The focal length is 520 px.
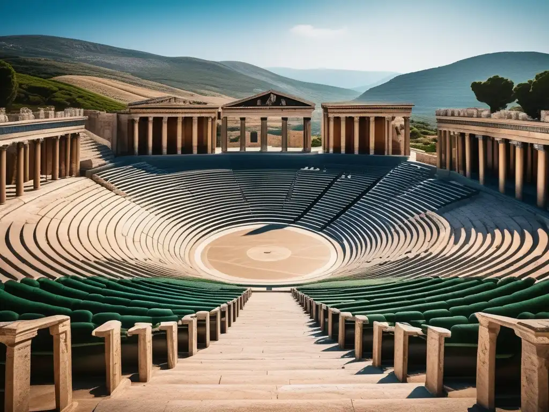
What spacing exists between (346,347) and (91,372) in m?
6.49

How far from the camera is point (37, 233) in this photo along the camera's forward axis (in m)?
26.5

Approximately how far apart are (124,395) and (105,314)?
11.3ft

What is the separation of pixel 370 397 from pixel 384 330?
3.24 meters

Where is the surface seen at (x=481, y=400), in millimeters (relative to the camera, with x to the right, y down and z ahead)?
(2905, 2724, 7270)

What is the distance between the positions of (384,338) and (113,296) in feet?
29.3

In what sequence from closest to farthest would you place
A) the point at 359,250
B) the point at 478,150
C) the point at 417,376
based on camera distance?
1. the point at 417,376
2. the point at 359,250
3. the point at 478,150

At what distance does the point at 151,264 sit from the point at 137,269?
2.61m

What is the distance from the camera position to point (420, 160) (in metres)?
50.3

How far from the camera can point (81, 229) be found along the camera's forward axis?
29.8 meters

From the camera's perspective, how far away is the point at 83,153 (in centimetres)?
4638

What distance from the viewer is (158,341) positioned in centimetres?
1081

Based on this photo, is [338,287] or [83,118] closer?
[338,287]

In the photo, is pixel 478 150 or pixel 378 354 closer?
pixel 378 354

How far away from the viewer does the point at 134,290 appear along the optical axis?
60.5 feet

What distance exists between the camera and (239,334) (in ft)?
52.0

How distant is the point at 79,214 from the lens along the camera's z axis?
32375 mm

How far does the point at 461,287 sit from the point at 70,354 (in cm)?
1348

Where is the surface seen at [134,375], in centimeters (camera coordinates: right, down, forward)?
(-256, 310, 947)

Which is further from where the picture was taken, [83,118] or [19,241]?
[83,118]

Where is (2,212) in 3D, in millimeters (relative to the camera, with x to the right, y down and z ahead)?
(-15191, 344, 28953)

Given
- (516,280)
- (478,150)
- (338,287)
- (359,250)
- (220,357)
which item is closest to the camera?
(220,357)

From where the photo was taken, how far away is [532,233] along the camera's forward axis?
2534cm
